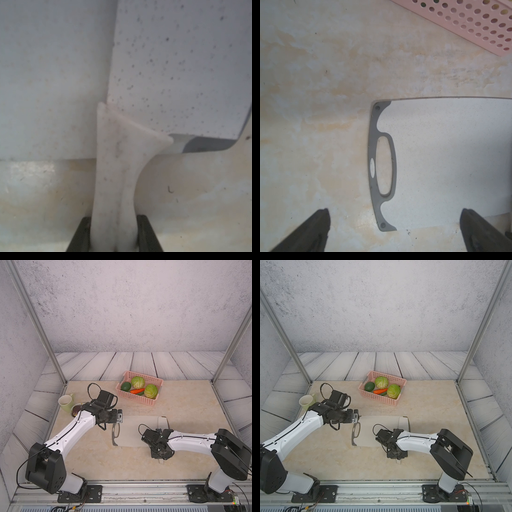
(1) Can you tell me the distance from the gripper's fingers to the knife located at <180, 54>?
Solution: 88 millimeters
